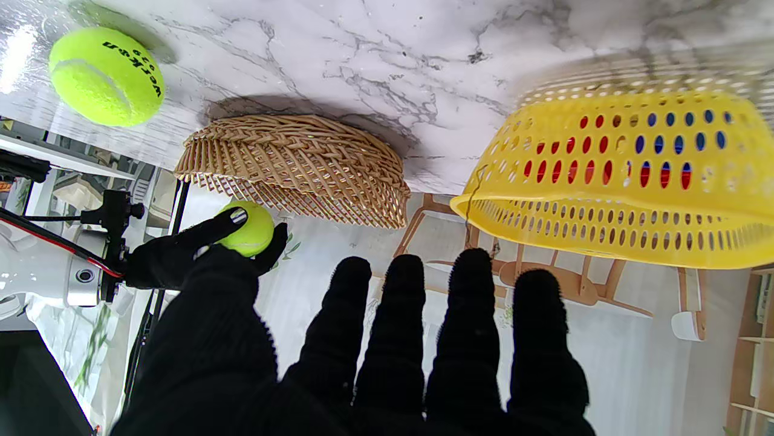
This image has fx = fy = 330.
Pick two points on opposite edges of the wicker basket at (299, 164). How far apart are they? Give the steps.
Real size ~ 23.7 cm
Edge pixels: (188, 137), (407, 187)
Size in pixels = sqrt((407 - 188)**2 + (187 - 137)**2) = 225 px
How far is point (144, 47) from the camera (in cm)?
24.3
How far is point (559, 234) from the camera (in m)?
0.286
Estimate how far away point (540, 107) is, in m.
0.186
